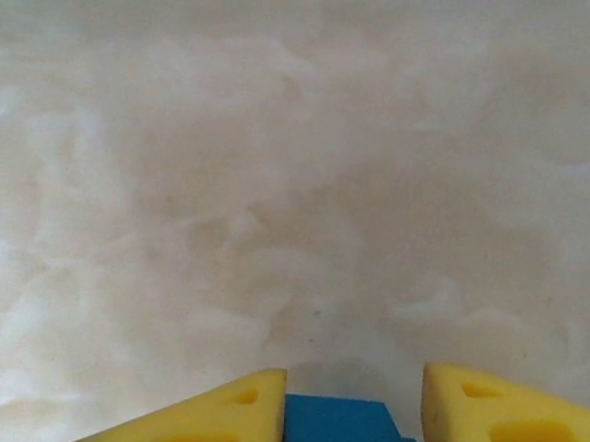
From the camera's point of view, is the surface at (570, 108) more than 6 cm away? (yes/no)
Yes.

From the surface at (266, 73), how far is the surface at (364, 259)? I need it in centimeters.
Roughly 4.1 cm.

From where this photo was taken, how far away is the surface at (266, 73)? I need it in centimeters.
Roughly 10.6 cm.

